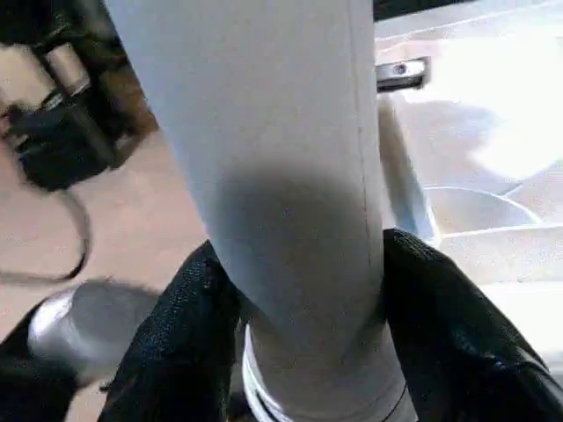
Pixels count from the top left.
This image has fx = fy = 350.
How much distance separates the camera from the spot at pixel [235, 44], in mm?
51
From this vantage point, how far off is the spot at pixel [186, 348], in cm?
6.8
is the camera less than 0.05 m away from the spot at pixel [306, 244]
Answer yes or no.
No.
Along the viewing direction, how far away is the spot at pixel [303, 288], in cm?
7.8
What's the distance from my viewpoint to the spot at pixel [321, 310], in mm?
82
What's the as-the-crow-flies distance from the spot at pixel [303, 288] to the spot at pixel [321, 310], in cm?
0.9
